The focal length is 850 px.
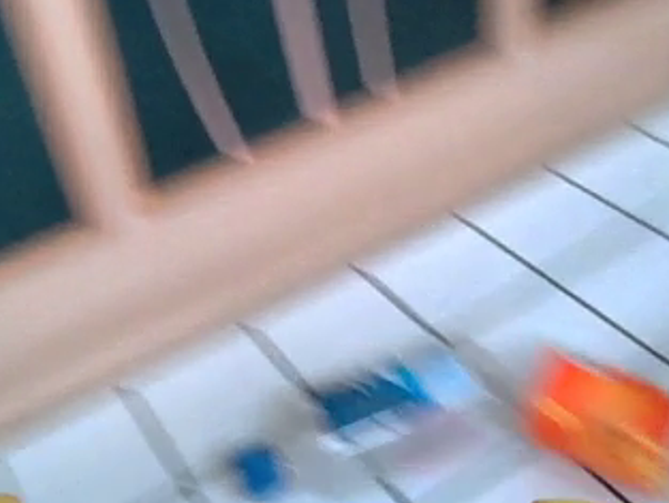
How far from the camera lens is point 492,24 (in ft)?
2.208

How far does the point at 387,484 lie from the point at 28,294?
26.4 cm

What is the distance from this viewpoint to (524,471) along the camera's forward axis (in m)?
0.511

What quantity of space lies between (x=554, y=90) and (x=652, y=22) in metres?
0.123

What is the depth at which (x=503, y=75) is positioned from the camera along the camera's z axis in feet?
2.307

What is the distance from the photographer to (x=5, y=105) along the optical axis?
0.482 metres

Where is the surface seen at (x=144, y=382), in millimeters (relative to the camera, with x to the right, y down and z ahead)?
(-135, 92, 593)

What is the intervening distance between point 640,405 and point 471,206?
0.279 m

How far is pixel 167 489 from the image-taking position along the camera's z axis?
0.522m

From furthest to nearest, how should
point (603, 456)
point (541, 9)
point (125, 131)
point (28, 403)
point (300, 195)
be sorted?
point (541, 9), point (300, 195), point (28, 403), point (125, 131), point (603, 456)

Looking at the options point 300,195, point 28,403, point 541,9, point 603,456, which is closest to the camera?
point 603,456

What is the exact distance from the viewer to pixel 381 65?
2.064 ft

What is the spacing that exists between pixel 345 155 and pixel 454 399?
0.233 meters

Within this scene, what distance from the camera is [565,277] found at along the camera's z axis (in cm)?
63.8

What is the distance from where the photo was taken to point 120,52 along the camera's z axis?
50.7 cm

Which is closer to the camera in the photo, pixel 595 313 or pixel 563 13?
pixel 595 313

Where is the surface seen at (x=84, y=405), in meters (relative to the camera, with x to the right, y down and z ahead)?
(-0.175, 0.107, 0.580)

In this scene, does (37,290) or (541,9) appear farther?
(541,9)

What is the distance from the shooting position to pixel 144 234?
22.97 inches

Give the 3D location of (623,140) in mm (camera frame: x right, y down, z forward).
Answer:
(254, -99, 768)

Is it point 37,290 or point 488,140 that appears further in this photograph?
point 488,140

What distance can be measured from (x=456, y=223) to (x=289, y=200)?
0.145 metres

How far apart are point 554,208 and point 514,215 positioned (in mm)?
34
